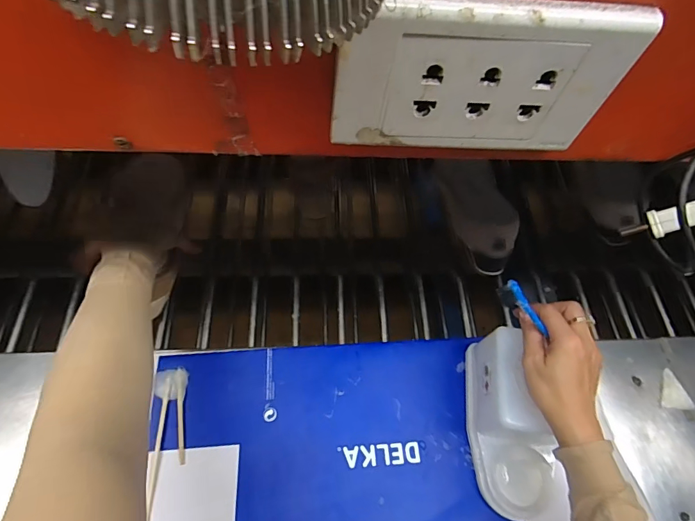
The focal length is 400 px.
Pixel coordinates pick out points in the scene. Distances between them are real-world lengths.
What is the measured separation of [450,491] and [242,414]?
0.847 ft

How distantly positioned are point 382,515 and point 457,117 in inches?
17.07

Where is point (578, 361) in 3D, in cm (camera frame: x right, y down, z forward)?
(21.8, 9.5, 38.0)

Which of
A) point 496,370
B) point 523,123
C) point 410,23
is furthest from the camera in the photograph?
point 496,370

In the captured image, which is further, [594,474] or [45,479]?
[594,474]

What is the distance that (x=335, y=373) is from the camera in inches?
20.20

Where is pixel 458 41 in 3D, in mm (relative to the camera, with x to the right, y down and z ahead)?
(41, -81, 148)

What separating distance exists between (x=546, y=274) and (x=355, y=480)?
2.006 ft

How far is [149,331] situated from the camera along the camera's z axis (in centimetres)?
38.5

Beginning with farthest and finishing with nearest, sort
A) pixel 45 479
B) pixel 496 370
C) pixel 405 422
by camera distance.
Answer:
pixel 405 422, pixel 496 370, pixel 45 479

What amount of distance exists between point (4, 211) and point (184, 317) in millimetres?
388

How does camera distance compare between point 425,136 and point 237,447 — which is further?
point 237,447

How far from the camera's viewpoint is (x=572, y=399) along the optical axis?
0.37 meters

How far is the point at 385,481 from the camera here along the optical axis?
461 mm

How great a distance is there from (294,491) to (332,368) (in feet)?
0.46

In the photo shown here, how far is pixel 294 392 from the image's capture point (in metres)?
0.50

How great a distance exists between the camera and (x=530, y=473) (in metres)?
0.46

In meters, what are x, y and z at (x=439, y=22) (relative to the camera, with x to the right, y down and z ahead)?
(0.032, -0.083, 0.140)

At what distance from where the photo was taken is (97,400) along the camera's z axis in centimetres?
28.8

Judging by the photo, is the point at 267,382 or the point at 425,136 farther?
the point at 267,382

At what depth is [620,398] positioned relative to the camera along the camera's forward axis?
53.6 centimetres

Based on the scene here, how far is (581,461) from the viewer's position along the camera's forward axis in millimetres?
362

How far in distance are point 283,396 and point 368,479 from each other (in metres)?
0.14
